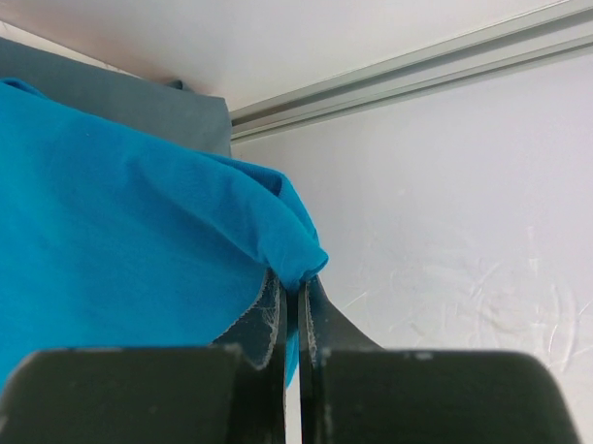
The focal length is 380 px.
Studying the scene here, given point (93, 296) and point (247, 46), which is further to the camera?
point (247, 46)

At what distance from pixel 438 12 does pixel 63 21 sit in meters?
0.277

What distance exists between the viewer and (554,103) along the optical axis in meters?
0.282

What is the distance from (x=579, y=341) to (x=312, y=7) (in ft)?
0.996

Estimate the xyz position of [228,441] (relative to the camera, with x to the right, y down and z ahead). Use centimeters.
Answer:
(-0.6, 2.1, 3.5)

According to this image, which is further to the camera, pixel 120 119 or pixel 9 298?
pixel 120 119

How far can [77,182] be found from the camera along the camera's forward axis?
0.218 metres

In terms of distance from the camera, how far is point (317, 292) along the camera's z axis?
4.59 inches

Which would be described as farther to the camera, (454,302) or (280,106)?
(280,106)

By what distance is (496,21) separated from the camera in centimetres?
28.3

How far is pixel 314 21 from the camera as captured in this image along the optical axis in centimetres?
28.5

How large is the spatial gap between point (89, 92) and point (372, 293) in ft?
0.957

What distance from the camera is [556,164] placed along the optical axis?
279mm

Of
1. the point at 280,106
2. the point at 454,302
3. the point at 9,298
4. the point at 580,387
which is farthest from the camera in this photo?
the point at 280,106

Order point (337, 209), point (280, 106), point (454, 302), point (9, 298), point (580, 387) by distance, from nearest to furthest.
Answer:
1. point (9, 298)
2. point (580, 387)
3. point (454, 302)
4. point (337, 209)
5. point (280, 106)

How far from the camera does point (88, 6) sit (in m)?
0.266

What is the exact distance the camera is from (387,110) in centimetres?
36.3

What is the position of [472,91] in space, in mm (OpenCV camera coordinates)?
(149, -110, 318)

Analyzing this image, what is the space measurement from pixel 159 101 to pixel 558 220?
1.105 ft

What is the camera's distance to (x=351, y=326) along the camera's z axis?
8.8cm

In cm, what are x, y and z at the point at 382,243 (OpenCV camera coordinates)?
(8.1, 2.1, 35.7)

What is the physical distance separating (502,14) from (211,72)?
247 mm

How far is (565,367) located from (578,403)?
0.024 metres
